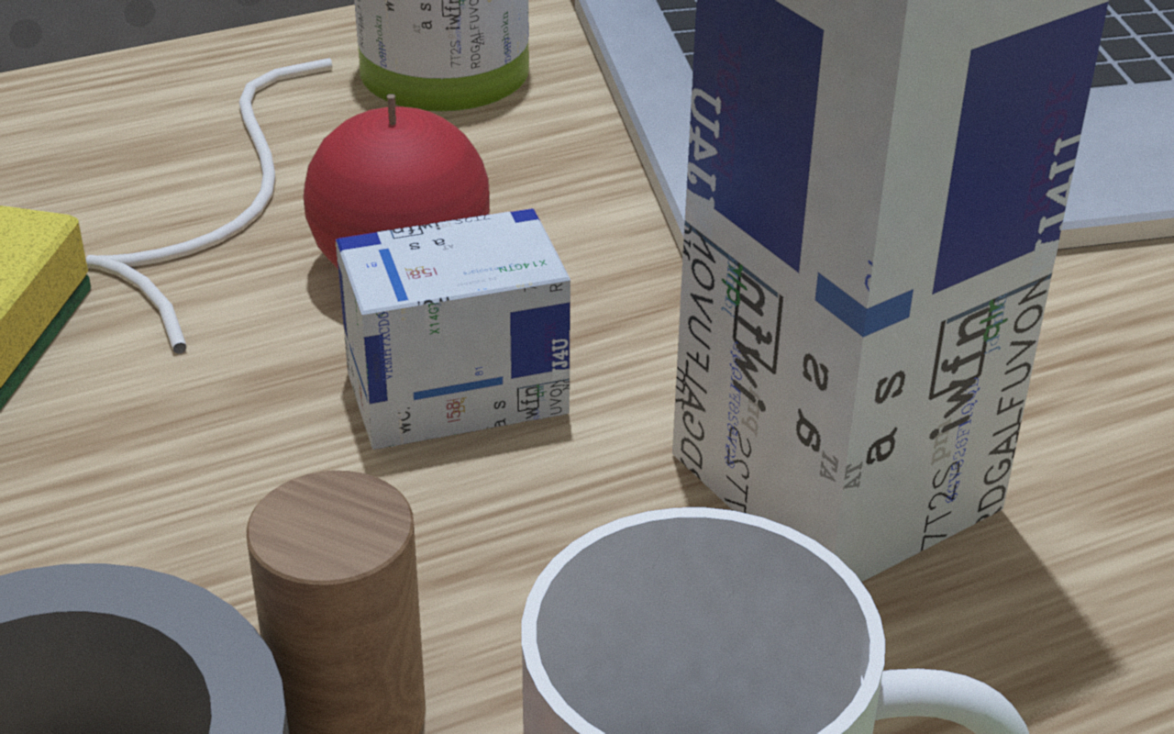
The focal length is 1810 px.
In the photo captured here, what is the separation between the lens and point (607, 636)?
421 mm

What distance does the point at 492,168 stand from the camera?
0.688 metres

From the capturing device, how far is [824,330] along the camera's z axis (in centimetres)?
46.6

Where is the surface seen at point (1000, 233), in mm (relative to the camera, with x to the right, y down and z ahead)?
(106, -34, 463)

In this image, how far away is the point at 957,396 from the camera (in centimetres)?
49.2

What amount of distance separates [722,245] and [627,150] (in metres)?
0.214

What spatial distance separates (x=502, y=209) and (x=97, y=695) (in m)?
0.269

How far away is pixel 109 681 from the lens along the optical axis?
452 millimetres

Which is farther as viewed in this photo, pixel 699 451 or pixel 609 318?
pixel 609 318

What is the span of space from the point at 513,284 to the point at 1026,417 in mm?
171

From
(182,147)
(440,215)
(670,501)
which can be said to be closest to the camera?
(670,501)

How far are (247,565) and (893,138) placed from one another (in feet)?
0.736

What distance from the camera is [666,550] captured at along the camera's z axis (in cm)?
41.1

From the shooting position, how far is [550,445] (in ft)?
1.841

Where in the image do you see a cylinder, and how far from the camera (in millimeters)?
(340, 603), 422 millimeters

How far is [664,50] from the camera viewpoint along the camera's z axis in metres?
0.738

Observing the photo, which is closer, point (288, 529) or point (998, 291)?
point (288, 529)

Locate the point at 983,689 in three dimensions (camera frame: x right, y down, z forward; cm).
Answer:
(8.4, 6.8, 38.4)
